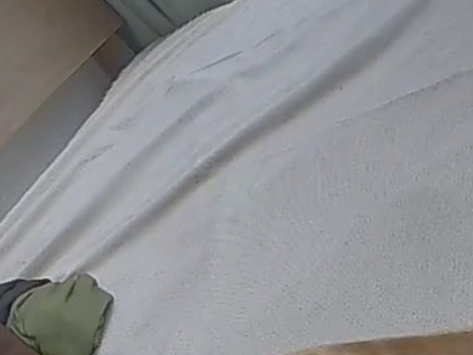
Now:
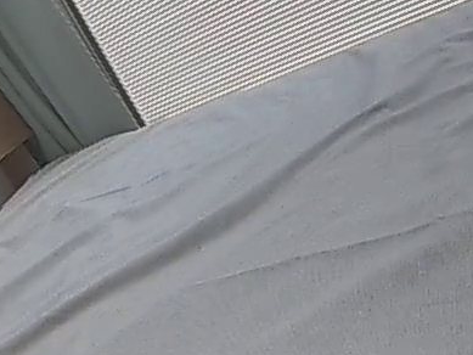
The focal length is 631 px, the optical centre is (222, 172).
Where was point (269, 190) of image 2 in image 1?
[404, 23]
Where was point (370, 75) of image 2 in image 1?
out of view
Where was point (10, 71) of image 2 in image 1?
out of view
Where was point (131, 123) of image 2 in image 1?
out of view
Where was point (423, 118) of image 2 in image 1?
out of view
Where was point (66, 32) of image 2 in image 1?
out of view
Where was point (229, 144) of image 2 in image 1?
out of view
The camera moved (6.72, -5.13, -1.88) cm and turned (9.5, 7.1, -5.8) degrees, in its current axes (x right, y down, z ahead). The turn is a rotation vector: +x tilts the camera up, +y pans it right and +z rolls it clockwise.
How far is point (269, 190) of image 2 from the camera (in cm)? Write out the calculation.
Same point in image 1: (404, 23)
Lens distortion: too large to triangulate
Depth ≈ 69.0 cm
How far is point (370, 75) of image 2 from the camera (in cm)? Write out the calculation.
Same point in image 1: out of view, so can't triangulate
Depth ≈ 88.1 cm
